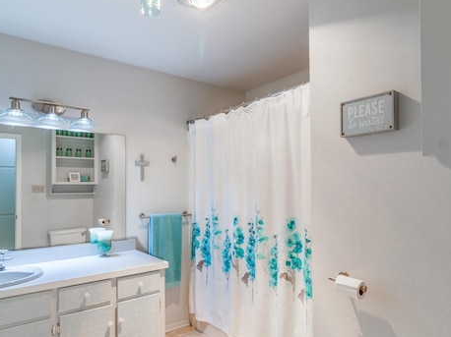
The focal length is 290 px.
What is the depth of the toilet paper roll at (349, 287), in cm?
114.7
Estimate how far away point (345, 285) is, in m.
1.142
